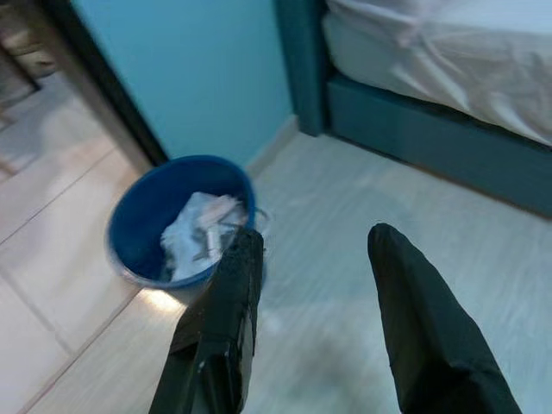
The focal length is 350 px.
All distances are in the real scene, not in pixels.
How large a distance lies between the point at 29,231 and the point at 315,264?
0.90m

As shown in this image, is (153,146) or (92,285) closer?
(153,146)

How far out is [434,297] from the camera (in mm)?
71

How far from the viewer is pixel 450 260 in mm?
821

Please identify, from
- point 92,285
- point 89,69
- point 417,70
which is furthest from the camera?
point 92,285

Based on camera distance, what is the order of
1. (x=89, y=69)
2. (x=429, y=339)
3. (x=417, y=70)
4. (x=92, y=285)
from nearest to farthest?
(x=429, y=339) < (x=89, y=69) < (x=417, y=70) < (x=92, y=285)

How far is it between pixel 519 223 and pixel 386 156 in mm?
369

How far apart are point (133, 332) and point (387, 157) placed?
0.82 m

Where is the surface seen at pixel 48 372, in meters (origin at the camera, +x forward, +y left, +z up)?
(0.826, 0.547, -0.397)

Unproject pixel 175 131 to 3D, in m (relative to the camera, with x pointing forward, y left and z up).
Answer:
(0.771, 0.229, 0.160)

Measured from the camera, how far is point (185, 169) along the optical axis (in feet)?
2.55

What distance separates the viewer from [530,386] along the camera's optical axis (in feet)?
2.14

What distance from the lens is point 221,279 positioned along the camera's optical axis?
0.08m

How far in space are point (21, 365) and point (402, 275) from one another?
1074mm

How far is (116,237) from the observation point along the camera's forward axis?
0.69m

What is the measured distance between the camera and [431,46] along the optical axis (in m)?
0.67

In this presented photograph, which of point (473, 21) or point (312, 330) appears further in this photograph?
point (312, 330)

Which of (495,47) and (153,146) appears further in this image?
(153,146)

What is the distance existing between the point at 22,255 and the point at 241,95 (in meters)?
0.81

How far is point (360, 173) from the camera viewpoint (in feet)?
3.28

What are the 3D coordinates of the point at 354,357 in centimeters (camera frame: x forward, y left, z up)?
(73.2, -15.4, -31.9)

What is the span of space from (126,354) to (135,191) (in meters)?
0.39

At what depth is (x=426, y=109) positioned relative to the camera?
799 mm
